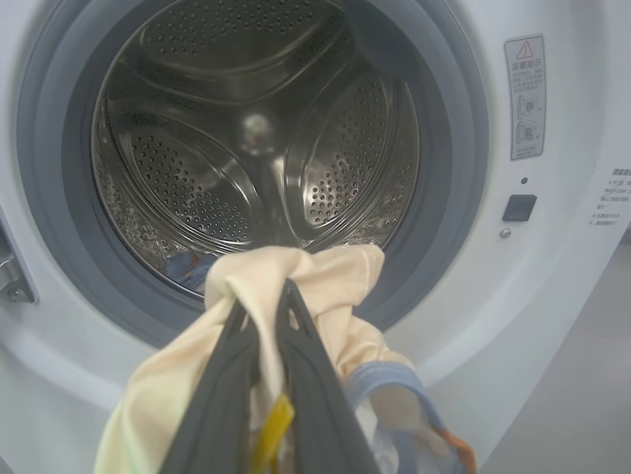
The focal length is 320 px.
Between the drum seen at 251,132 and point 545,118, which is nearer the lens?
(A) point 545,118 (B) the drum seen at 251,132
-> (A)
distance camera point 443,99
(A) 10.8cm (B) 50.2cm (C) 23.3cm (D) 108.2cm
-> (C)
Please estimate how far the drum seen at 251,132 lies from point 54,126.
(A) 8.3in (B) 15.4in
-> (B)
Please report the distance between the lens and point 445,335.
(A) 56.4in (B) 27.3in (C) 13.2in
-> (C)
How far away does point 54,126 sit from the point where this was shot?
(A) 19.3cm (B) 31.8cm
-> (A)
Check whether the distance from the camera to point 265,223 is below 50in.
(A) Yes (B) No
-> (A)
